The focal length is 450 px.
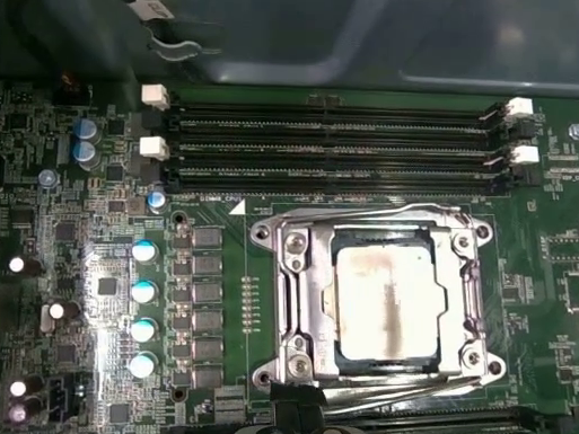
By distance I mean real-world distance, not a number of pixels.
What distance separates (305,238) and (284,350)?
4.4 cm

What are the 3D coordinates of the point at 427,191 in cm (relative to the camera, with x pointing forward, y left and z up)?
(19.2, -5.8, 1.1)

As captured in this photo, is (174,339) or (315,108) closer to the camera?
(174,339)

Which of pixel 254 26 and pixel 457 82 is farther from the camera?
pixel 457 82

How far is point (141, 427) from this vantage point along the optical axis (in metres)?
0.158

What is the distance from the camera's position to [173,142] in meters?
0.172

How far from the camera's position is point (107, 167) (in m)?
0.174

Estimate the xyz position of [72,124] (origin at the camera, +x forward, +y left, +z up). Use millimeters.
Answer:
(176, 87, 37)

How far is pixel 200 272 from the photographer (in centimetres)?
16.6

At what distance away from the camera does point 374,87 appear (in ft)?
0.656

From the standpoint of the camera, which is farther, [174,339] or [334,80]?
[334,80]

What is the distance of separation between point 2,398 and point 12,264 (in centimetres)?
4.9

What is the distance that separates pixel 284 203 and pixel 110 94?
0.084m

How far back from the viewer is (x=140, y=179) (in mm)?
175

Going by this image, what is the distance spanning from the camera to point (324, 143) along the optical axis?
0.614 feet

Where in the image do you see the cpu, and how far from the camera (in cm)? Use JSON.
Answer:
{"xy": [382, 300], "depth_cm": 17.5}

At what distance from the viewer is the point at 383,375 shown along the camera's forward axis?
17.3cm

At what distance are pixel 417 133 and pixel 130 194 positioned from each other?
12.2 cm
